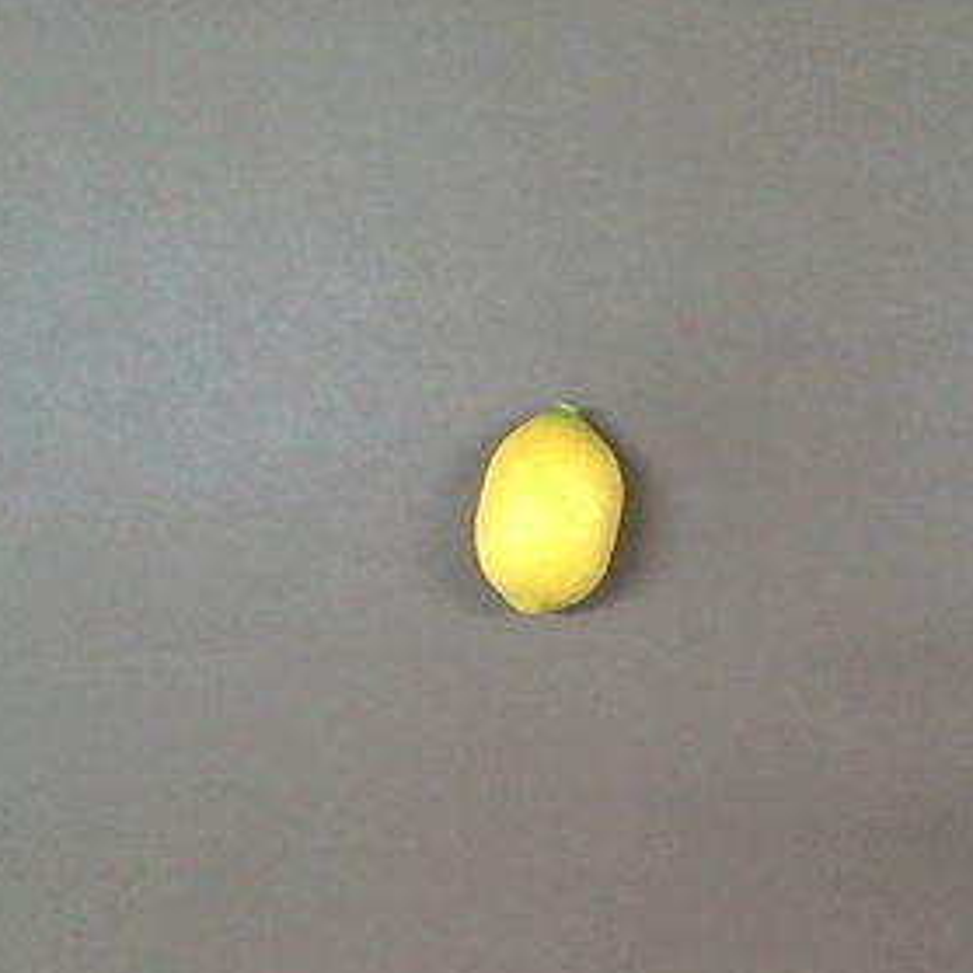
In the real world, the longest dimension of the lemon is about 9.3 centimeters.
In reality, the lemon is 6.0 centimeters wide.
